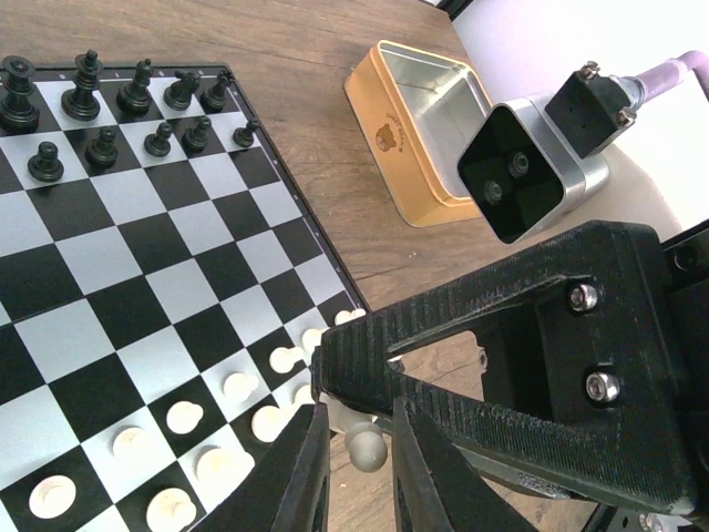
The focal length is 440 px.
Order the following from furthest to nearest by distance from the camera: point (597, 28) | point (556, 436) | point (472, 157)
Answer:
1. point (597, 28)
2. point (472, 157)
3. point (556, 436)

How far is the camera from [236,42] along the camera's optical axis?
1.263 ft

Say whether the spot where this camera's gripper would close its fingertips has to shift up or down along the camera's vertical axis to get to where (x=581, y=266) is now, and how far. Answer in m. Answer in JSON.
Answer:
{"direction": "up", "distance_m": 0.035}

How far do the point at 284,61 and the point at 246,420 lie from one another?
1.089ft

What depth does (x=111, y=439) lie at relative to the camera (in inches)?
8.06

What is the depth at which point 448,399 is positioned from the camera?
96mm

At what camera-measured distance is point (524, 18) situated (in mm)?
685

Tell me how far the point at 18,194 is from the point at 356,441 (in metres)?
0.227

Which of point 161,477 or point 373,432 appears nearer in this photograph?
point 373,432

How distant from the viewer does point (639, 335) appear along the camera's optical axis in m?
0.095

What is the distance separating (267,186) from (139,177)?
8.9 cm

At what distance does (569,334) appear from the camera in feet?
0.348

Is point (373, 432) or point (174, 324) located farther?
point (174, 324)

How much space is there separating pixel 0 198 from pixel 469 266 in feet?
1.305

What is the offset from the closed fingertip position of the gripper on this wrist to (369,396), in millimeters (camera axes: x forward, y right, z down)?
(1, 2, -7)

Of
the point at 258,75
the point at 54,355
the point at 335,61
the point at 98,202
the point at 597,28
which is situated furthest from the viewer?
the point at 597,28

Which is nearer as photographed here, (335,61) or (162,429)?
(162,429)

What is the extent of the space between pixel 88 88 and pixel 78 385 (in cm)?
16.1

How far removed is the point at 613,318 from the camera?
0.324 ft

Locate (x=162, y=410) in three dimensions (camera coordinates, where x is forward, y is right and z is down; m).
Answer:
(0.223, -0.102, 0.073)

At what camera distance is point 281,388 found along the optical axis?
268mm

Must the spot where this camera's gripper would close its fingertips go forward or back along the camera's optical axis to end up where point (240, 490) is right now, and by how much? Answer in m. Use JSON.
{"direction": "back", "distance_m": 0.036}

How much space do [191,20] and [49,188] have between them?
215 millimetres

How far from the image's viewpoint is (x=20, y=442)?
0.185 meters

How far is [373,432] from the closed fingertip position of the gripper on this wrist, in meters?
0.003

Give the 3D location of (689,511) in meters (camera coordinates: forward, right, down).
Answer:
(0.084, 0.065, 0.047)

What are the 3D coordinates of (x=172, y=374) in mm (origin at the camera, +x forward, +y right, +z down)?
(233, -101, 56)
